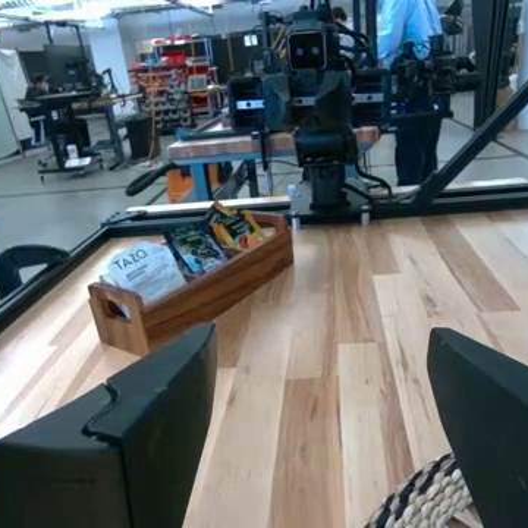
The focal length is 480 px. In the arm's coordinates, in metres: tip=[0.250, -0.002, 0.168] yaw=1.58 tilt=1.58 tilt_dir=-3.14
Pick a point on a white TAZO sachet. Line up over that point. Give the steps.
White TAZO sachet: pixel (144, 269)
Spot straight below the gripper: below the picture
Offset right in the picture ≈ -0.159 m
Offset up in the picture ≈ 0.334 m
Picture right, in the arm's axes = (cos(yaw), sin(yaw)) = (cos(1.58), sin(1.58)) = (-0.009, 1.000)
Picture up, in the arm's axes = (-sin(yaw), cos(yaw)) = (-1.000, -0.009)
Move = offset right × picture right + offset up × picture up = -0.159 × (-0.009, 1.000) + 0.334 × (-1.000, -0.009) = (-0.333, -0.162) m
Goal = tip + move = (0.250, -0.002) + (-0.333, -0.162) = (-0.083, -0.164) m
Length of the move = √((-0.333)² + (-0.162)²) = 0.370 m
Lined up to begin with (within 0.02 m)? 0.370 ≥ 0.02, so no
